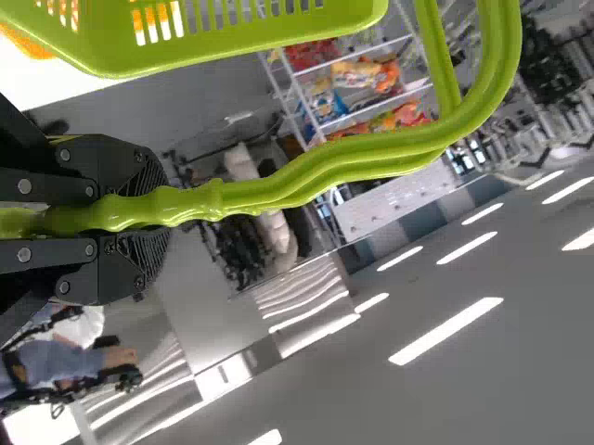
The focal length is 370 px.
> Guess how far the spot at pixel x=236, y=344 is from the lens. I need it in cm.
roughly 520.3 centimetres
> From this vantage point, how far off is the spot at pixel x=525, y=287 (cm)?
roughly 362.2 centimetres
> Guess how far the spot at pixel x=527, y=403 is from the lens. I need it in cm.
roughly 206.5 centimetres
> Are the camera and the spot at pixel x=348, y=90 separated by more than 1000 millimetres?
yep
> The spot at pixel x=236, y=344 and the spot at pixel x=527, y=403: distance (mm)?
roughly 3892 millimetres
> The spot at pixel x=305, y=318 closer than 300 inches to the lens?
yep
